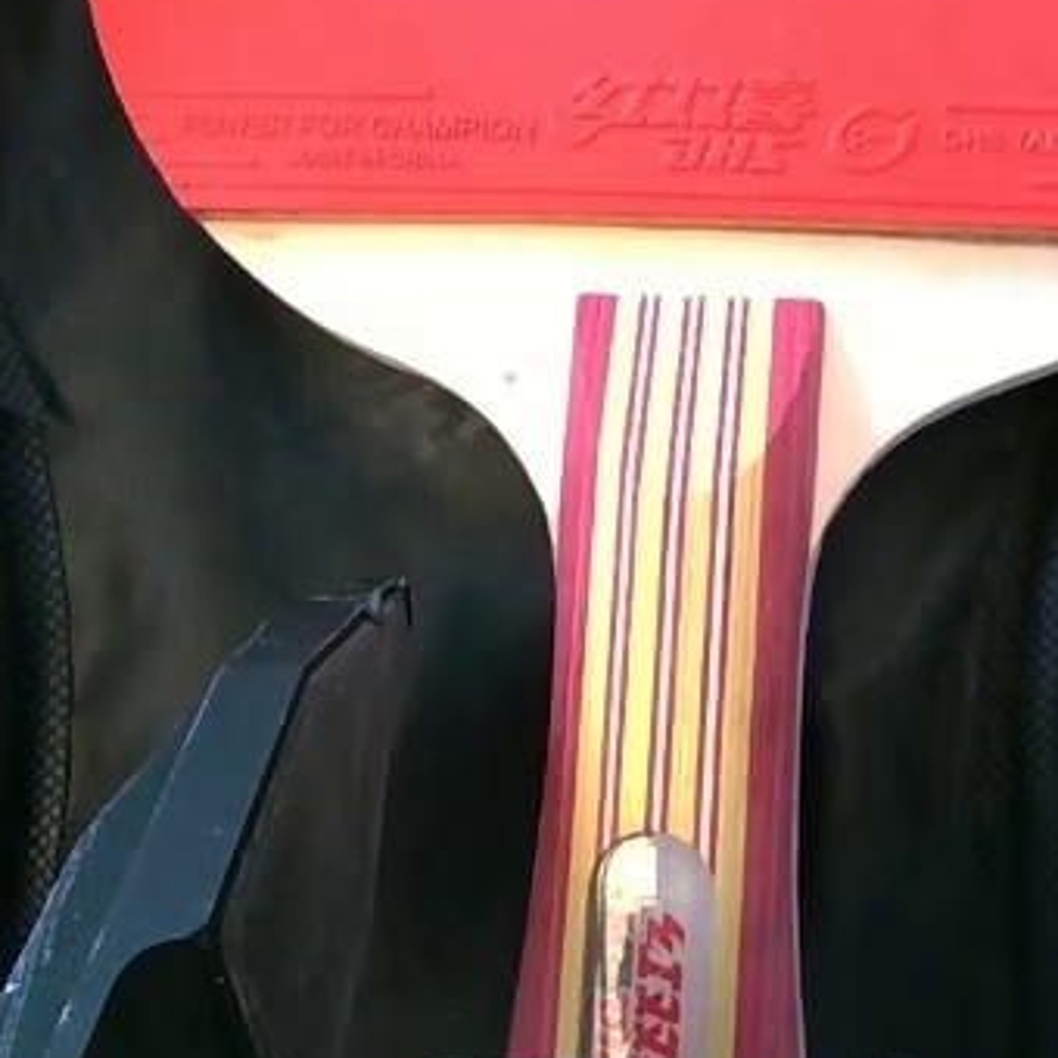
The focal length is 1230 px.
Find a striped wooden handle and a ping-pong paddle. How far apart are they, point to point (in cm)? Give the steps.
Striped wooden handle: pixel (661, 925), depth ≈ 10.9 cm
Ping-pong paddle: pixel (801, 122), depth ≈ 12.2 cm
Offset across the image ≈ 7.7 cm
Depth offset = 12.2 − 10.9 = 1.3 cm
Total distance = √(offset across the image² + depth offset²) = √(7.7² + 1.3²) = 7.8 cm
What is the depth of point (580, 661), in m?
0.12
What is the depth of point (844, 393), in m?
0.12
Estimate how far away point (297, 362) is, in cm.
14.0
